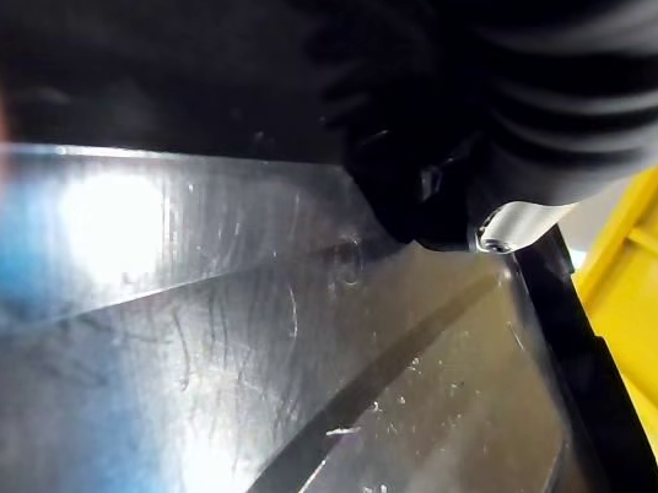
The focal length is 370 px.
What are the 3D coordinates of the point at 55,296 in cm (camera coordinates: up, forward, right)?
(-0.9, 6.6, -4.8)

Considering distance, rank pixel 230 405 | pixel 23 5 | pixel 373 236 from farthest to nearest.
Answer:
pixel 373 236
pixel 230 405
pixel 23 5

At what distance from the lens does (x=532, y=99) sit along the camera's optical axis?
0.07 m

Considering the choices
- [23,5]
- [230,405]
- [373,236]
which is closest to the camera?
[23,5]

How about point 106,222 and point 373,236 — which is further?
point 373,236

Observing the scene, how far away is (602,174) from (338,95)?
0.06m

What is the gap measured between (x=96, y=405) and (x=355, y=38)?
3.13 inches

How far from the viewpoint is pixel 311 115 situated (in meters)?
0.07

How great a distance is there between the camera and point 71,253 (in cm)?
6.6

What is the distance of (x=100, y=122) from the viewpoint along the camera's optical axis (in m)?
0.07

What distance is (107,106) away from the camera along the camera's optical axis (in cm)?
6.5

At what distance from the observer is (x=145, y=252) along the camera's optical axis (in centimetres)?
7.3

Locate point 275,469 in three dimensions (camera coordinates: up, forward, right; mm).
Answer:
(-53, 88, -13)

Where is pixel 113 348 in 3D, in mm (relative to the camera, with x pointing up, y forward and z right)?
(-20, 72, -42)

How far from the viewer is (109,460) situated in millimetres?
69

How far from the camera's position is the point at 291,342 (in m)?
0.10

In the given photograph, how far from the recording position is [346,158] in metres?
0.09

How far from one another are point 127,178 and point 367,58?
0.05 m

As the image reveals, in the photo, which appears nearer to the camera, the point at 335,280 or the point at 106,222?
the point at 106,222

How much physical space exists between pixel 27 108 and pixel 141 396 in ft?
0.18

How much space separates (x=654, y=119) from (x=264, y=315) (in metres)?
0.09

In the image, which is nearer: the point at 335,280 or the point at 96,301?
the point at 96,301
